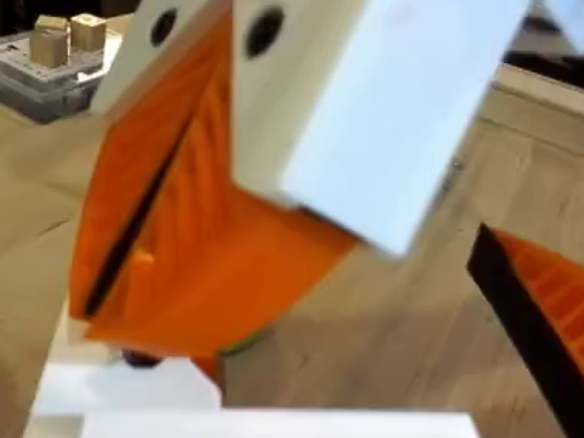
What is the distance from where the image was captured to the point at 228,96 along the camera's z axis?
11.8 centimetres

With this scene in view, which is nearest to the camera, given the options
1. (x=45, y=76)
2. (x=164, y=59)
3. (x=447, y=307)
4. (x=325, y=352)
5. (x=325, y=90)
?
(x=325, y=90)

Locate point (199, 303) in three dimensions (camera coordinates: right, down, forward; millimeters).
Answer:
(-19, 17, 113)

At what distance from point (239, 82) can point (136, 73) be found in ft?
0.185

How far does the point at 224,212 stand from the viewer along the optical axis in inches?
4.30

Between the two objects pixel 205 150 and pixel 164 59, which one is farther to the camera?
pixel 164 59

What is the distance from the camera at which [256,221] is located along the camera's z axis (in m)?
0.104

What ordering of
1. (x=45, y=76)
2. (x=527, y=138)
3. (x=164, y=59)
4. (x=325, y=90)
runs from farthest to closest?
(x=527, y=138) > (x=45, y=76) > (x=164, y=59) > (x=325, y=90)

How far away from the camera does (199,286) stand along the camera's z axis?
0.111 meters

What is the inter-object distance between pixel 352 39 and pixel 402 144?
0.072 ft

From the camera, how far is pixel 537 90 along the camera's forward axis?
0.920 m

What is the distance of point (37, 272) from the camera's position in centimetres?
37.4

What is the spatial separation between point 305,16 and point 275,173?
3.1 centimetres

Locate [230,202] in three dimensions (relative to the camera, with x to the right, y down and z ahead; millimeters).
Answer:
(-12, -3, 108)

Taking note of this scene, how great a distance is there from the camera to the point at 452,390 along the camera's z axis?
388 millimetres

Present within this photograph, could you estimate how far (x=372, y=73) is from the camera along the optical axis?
10.0 centimetres

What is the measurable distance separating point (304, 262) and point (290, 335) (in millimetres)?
286

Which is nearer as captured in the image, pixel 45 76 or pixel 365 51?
pixel 365 51

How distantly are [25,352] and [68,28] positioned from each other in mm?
374

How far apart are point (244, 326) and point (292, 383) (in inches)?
9.90

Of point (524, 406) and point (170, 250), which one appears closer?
point (170, 250)

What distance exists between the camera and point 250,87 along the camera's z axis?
107 millimetres

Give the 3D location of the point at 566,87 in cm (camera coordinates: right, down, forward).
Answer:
(43.6, -21.2, 97.0)
